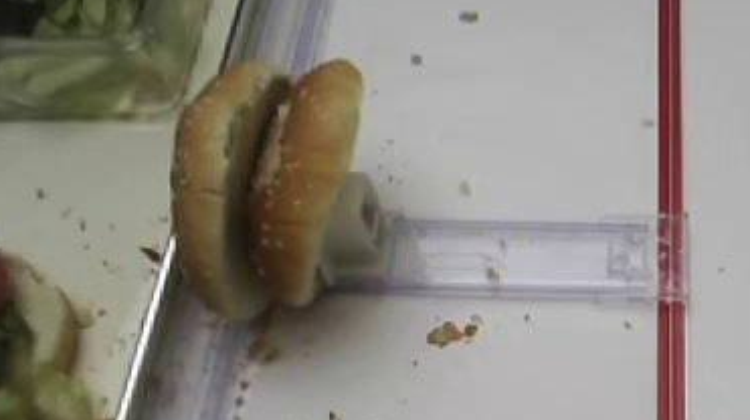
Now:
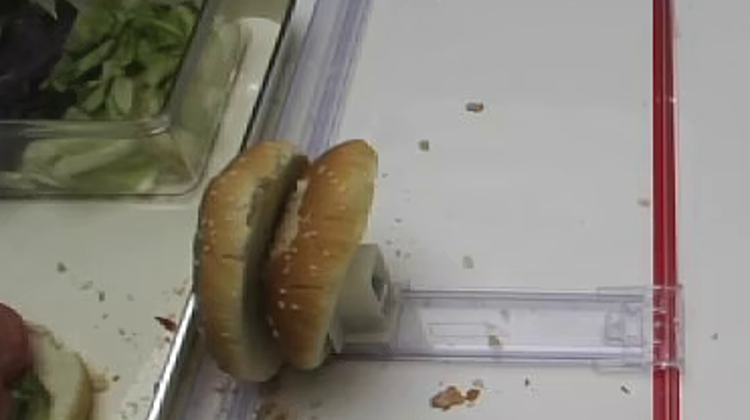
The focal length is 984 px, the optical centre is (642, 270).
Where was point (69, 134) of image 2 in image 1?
[40, 51]
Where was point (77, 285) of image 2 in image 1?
[57, 213]
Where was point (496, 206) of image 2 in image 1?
[493, 128]
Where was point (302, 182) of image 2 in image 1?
[283, 108]
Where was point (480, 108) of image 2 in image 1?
[473, 17]
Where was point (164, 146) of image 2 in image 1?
[141, 62]
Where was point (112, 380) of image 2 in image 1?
[97, 315]
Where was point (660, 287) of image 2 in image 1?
[664, 216]
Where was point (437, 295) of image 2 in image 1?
[432, 225]
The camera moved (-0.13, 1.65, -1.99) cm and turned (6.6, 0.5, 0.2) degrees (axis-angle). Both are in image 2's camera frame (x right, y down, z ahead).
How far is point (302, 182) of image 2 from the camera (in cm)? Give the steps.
Same point in image 1: (283, 108)
Lens distortion: small
Without the rotation = (283, 108) rotated by (-6.6, -0.5, -0.2) degrees = (277, 224)
Parallax in y = 224 - 182 = 42 px
Pixels from centre = 224 - 270 = -46 px
Depth = (focal length * move down - pixels from centre * move ahead) / parallax = (984 * 1.65 - (-46) * (-1.99)) / 42 = (1623.6 - 91.54) / 42 = 1532.06 / 42 = 36.5 cm
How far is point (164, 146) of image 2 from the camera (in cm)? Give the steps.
Same point in image 1: (141, 62)
Lens distortion: small
Without the rotation = (141, 62) rotated by (-6.6, -0.5, -0.2) degrees = (138, 179)
Parallax in y = 179 - 146 = 33 px
Pixels from centre = 179 - 270 = -91 px
Depth = (focal length * move down - pixels from centre * move ahead) / parallax = (984 * 1.65 - (-91) * (-1.99)) / 33 = (1623.6 - 181.09) / 33 = 1442.51 / 33 = 43.7 cm
